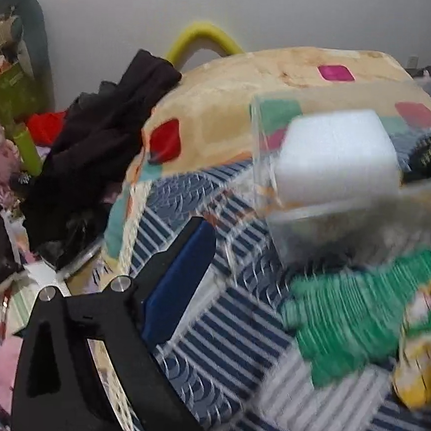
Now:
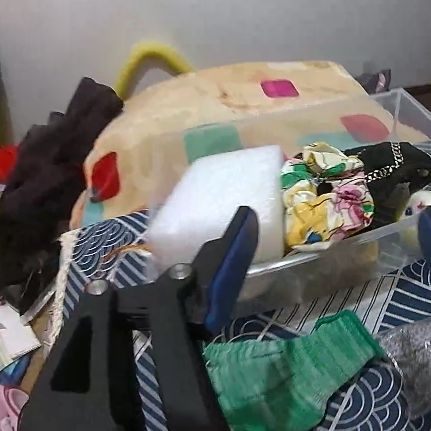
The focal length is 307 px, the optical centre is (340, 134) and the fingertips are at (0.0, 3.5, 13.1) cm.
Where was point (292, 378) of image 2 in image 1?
[376, 307]
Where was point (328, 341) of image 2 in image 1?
[410, 274]
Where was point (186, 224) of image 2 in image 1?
[310, 159]
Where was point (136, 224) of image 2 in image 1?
[219, 175]
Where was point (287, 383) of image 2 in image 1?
[372, 313]
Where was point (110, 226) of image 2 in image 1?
[189, 178]
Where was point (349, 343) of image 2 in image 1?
[428, 276]
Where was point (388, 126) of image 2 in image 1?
out of view
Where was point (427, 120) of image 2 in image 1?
out of view
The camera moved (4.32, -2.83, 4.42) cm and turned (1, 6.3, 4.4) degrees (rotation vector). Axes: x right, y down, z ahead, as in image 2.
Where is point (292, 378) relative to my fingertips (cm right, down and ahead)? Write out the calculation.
In image 1: (376, 307)
Lens distortion: too large to triangulate
Depth by eye ≈ 14.2 cm
Right of the camera ≈ -3.0 cm
Down from the camera ≈ 14.9 cm
Offset = (right, down, depth) - fingertips = (-3.0, 14.9, 14.2) - (0.0, 3.5, 13.1) = (-3.0, 11.4, 1.1) cm
Between the fingers? no
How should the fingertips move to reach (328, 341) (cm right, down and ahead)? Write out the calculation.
In image 1: (410, 274)
Lens distortion: too large to triangulate
Depth by eye ≈ 15.9 cm
Right of the camera ≈ -0.7 cm
Down from the camera ≈ 12.8 cm
Offset = (right, down, depth) - fingertips = (-0.7, 12.8, 15.9) - (0.0, 3.5, 13.1) = (-0.7, 9.3, 2.8) cm
Between the fingers? no
